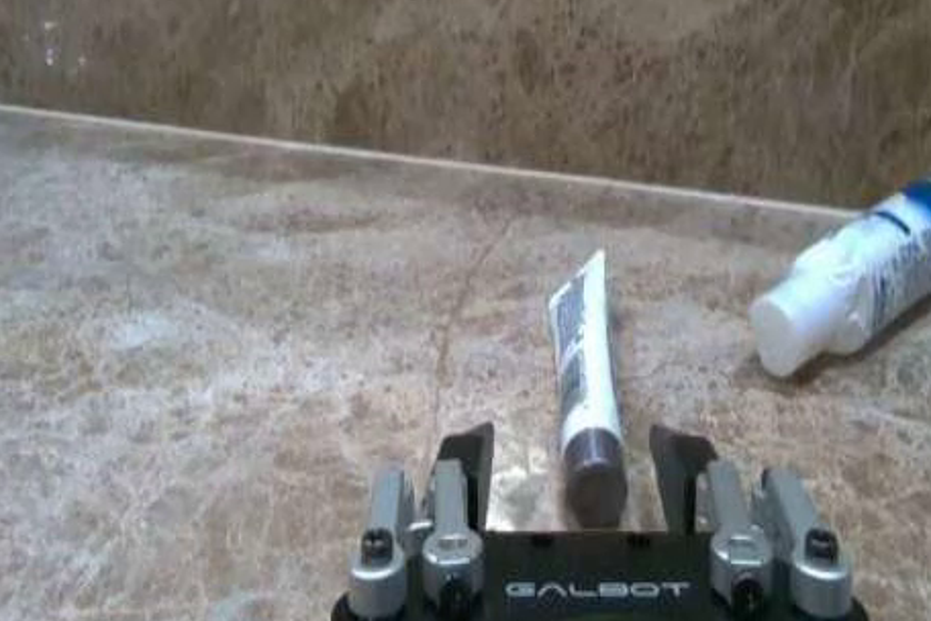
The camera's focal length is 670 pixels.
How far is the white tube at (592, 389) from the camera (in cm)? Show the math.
Physical size ≈ 2.1 cm
Edges: (559, 393), (614, 388)
Apparent size = √((614 - 559)² + (393 - 388)²) = 55 px
Distance = focal length × physical size / apparent size = 670 × 2.1 / 55 = 25.6 cm
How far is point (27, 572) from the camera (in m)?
0.207
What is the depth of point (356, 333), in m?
0.302
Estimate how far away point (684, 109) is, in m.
0.395
